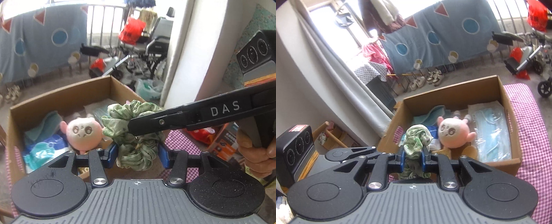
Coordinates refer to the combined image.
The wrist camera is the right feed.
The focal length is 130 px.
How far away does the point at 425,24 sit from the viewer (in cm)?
128.2

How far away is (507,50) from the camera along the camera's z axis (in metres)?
1.09

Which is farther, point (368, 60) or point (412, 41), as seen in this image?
point (368, 60)

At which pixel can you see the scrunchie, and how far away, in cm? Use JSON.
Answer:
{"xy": [415, 138], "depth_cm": 14.1}

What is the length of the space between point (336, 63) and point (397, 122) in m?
1.01

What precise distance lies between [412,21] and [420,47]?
39.3 centimetres

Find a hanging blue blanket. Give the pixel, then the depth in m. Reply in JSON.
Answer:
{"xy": [440, 34], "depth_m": 1.329}

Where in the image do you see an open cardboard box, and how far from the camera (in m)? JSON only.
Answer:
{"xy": [448, 91], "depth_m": 0.402}

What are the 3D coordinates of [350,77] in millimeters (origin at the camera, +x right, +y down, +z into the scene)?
(-608, -381, 1096)

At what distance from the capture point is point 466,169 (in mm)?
76

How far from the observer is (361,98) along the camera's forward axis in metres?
1.18

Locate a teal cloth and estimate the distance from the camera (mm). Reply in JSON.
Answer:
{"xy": [431, 113], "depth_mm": 459}

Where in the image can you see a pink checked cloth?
(531, 138)

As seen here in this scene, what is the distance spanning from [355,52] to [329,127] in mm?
1406

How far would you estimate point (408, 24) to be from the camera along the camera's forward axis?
4.447 feet

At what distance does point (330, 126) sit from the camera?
1265mm

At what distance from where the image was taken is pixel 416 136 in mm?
145

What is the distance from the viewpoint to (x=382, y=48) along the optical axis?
187.3 centimetres

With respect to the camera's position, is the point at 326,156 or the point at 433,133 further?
the point at 433,133

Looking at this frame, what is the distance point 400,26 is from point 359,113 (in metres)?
1.08

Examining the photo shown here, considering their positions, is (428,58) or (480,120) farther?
(428,58)

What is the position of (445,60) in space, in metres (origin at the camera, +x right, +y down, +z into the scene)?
(0.425, -0.773, 1.581)

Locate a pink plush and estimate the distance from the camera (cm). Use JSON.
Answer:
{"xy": [452, 134], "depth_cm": 31.5}
